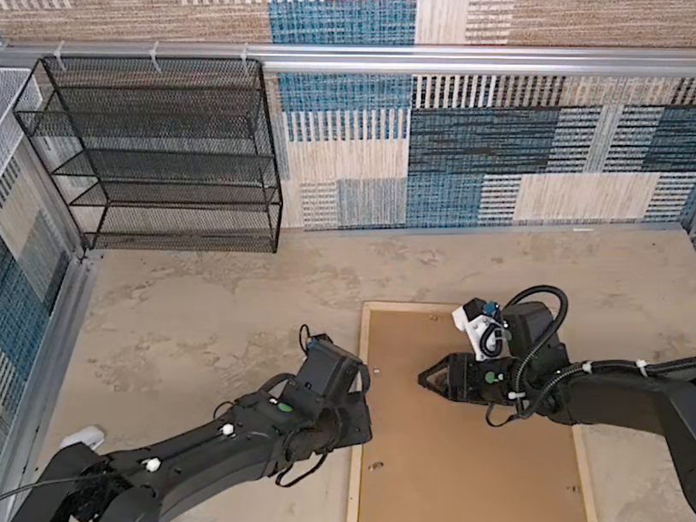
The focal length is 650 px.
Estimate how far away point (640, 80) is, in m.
1.046
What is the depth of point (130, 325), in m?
1.108
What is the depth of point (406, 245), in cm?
122.6
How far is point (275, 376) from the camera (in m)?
0.729
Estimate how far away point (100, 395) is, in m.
1.024
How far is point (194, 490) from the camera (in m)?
0.544
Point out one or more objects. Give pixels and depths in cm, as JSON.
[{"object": "black wire mesh shelf", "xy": [143, 153], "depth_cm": 112.5}]
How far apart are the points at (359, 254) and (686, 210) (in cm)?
64.2
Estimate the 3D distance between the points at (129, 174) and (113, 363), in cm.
34.5
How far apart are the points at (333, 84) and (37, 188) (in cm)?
54.5
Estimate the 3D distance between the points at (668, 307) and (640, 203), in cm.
22.6
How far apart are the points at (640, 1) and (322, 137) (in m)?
0.528
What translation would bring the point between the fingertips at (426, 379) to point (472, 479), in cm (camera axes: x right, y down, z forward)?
5.8, 13.0, -6.9
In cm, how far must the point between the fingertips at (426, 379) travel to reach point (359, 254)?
32.9
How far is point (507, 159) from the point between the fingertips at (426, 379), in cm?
44.4
